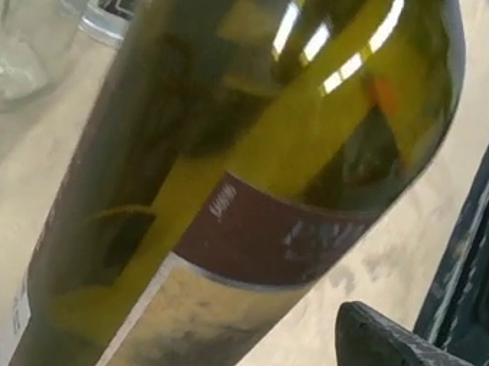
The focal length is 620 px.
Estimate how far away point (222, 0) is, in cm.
11.1
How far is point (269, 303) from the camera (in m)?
0.143
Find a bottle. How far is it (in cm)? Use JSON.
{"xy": [273, 114], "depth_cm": 11.4}
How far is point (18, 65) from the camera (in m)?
0.388
